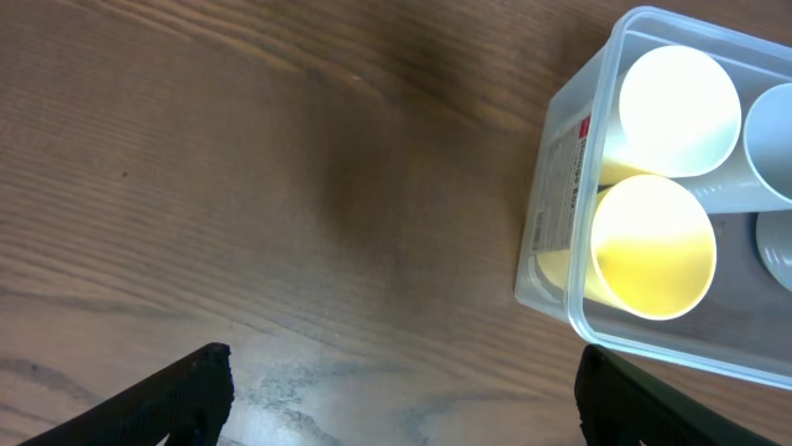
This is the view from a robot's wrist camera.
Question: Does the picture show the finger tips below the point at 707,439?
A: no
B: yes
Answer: A

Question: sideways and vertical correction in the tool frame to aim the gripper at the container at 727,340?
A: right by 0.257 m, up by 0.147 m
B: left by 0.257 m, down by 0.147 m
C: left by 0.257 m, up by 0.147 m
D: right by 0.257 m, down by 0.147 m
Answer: D

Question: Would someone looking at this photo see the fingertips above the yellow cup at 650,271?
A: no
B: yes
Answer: A

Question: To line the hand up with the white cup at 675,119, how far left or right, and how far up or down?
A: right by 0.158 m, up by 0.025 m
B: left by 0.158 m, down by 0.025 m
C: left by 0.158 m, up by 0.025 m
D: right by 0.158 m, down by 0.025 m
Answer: A

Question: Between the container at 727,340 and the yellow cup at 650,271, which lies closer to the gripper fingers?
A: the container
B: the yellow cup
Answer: B

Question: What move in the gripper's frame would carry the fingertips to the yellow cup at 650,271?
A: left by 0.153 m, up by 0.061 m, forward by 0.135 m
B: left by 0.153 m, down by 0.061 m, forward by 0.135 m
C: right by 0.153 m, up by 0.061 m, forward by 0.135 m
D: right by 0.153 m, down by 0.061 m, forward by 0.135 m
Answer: D

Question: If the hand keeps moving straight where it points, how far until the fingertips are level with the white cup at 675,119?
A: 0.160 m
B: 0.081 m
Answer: A

